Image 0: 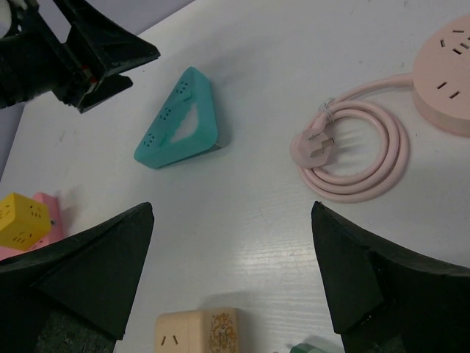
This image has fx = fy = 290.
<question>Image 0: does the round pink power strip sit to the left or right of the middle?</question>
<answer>right</answer>
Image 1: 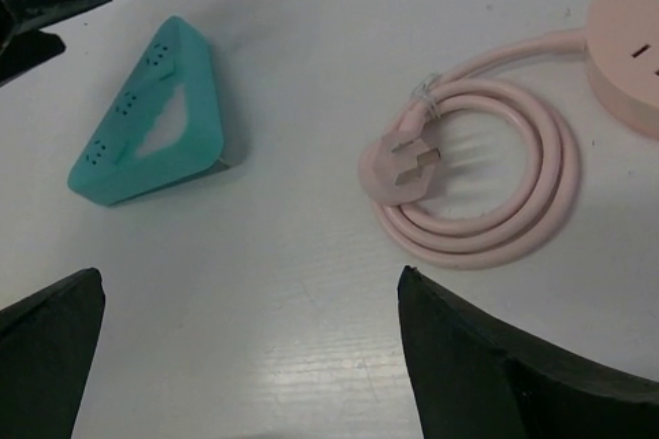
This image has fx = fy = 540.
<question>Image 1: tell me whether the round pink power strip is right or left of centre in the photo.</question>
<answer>right</answer>
